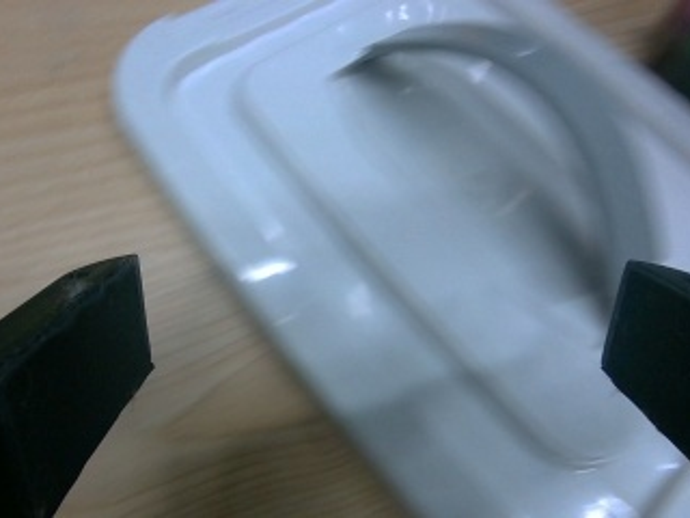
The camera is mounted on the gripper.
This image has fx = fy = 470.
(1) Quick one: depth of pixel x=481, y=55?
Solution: around 188 millimeters
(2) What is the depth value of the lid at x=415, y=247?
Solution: around 153 millimeters
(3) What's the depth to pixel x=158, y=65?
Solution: around 174 millimeters
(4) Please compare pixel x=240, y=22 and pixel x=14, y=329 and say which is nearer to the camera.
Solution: pixel x=14, y=329
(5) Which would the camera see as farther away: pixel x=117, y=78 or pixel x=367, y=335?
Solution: pixel x=117, y=78
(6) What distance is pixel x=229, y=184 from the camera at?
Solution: around 151 millimeters
